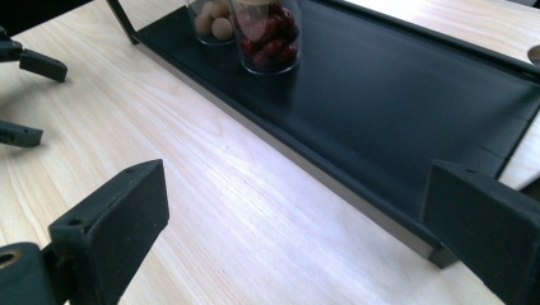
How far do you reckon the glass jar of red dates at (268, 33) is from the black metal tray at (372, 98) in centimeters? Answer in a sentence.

The distance from the glass jar of red dates at (268, 33) to the black metal tray at (372, 98) is 10.8 centimetres.

